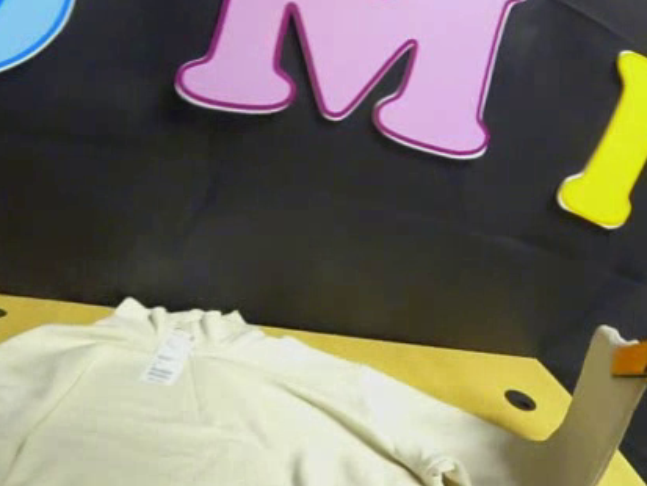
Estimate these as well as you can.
Q1. How far from the camera would you say the point at (83, 298) is?
1. 154.8 centimeters 2. 62.6 centimeters 3. 98.4 centimeters 4. 243.6 centimeters
A1. 2

Q2. Find the distance between the point at (135, 378) and the camera.
1. 94.9 centimeters 2. 340.0 centimeters 3. 50.1 centimeters 4. 179.6 centimeters
A2. 3

Q3. Of the two, the point at (375, 293) and the point at (336, 35), which is closest to the camera?
1. the point at (375, 293) 2. the point at (336, 35)
A3. 2

